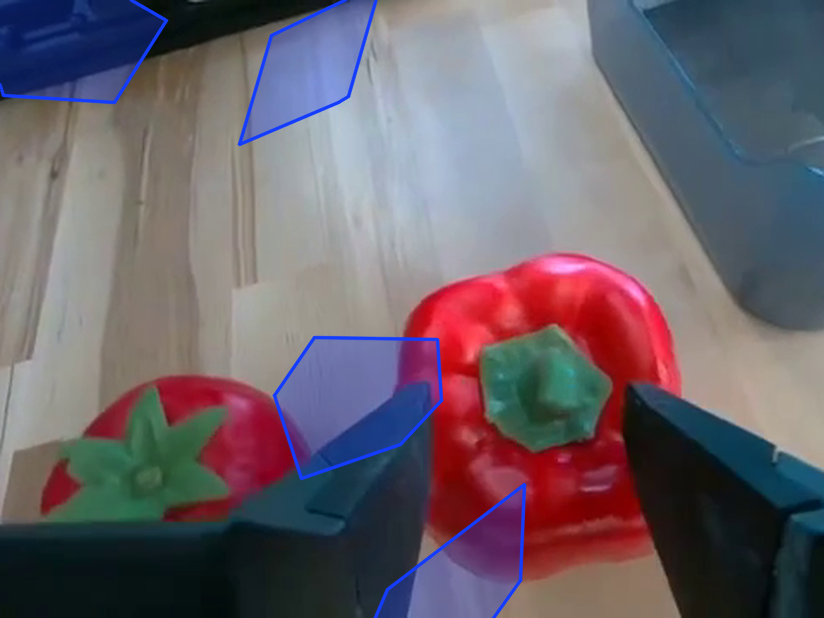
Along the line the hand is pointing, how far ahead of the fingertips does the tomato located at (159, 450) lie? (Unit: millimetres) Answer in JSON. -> {"answer_mm": 21}
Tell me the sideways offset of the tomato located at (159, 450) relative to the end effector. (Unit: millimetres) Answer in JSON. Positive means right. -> {"right_mm": -92}
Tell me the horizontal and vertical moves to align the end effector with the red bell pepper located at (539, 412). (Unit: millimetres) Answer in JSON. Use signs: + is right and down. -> {"right_mm": 0, "down_mm": 3}
